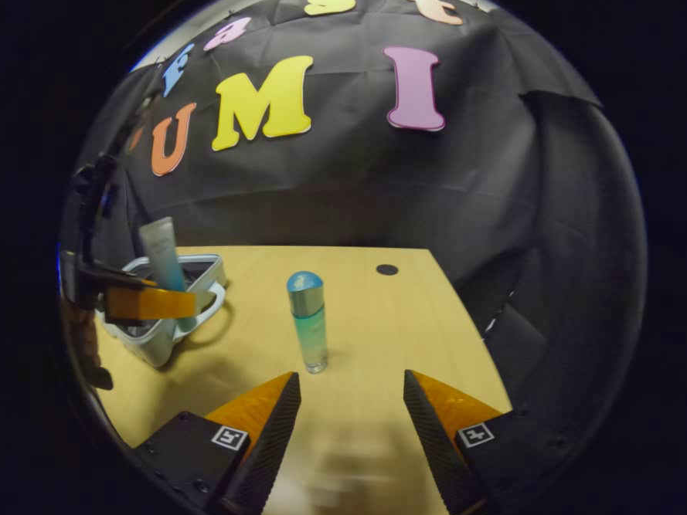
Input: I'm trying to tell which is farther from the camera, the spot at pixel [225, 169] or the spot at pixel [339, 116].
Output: spot at pixel [225, 169]
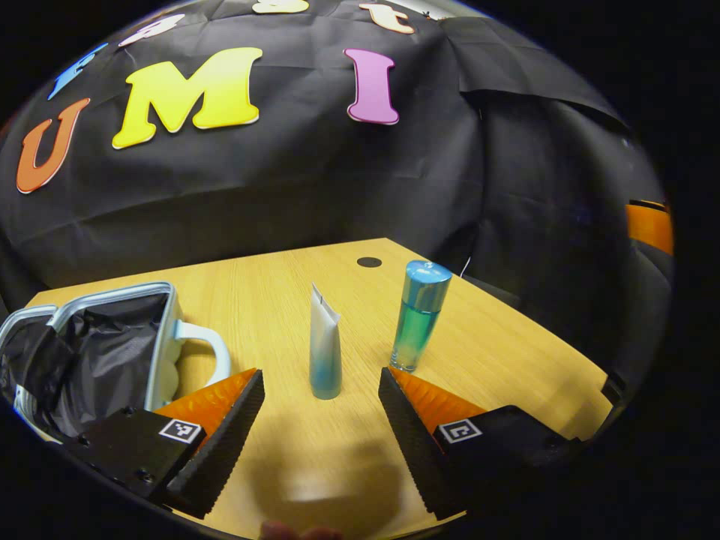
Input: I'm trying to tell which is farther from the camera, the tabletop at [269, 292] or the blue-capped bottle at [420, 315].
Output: tabletop
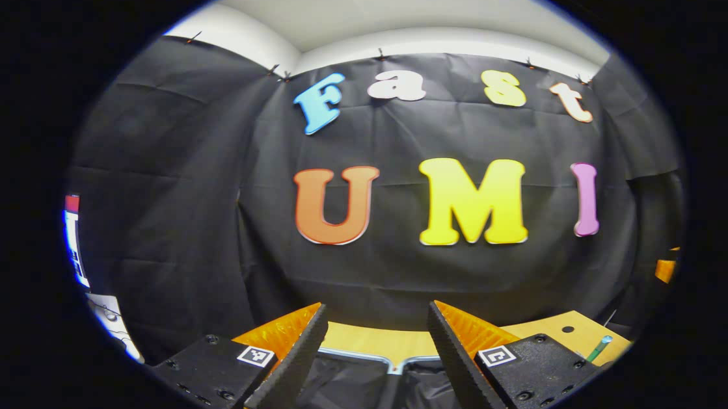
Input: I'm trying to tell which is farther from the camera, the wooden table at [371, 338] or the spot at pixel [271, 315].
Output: spot at pixel [271, 315]
